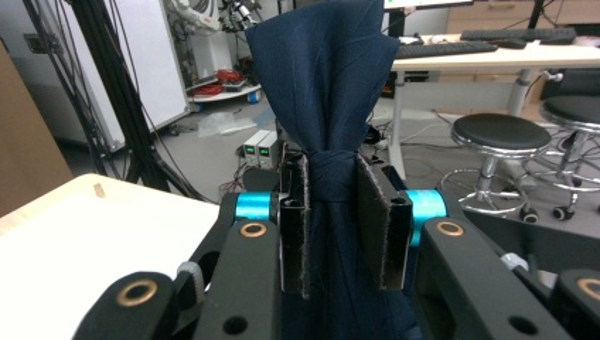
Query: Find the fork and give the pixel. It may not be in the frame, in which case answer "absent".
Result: absent
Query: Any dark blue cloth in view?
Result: Yes.
